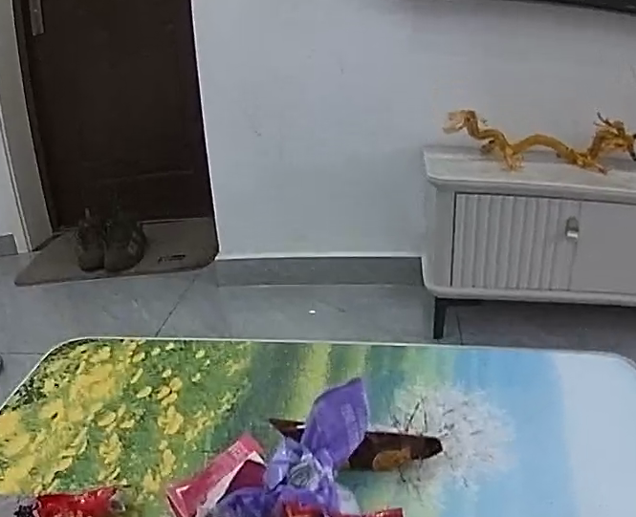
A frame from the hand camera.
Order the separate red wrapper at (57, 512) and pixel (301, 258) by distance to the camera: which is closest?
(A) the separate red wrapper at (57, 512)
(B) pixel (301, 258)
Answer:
A
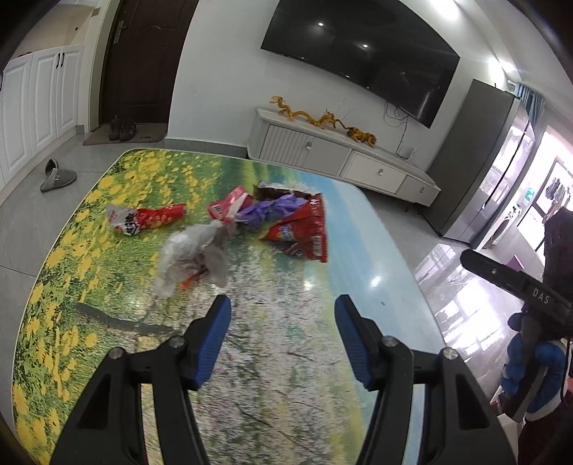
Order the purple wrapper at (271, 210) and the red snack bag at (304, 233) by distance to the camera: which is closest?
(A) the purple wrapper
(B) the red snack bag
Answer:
B
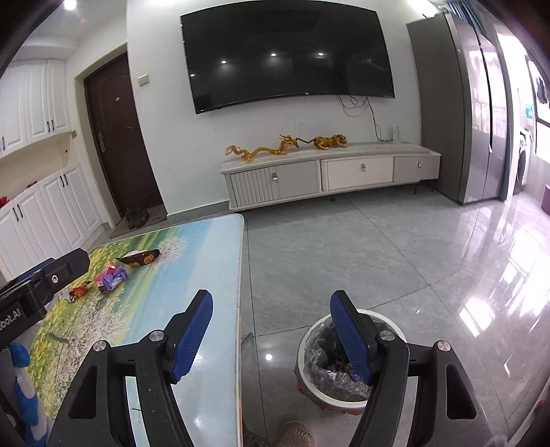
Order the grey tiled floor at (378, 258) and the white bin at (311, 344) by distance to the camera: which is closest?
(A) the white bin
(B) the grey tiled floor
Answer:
A
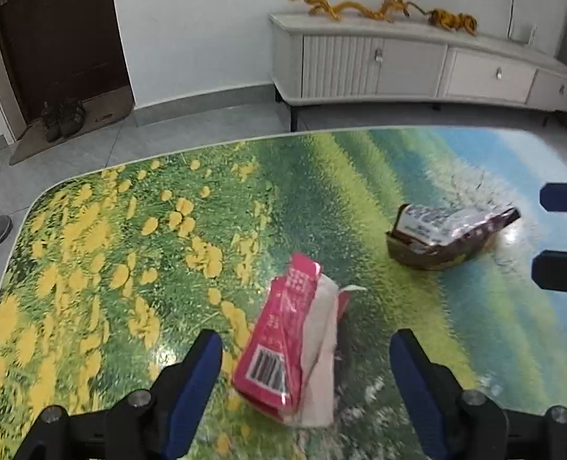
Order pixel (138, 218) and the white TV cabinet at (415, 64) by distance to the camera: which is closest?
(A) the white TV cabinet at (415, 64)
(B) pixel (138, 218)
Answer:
B
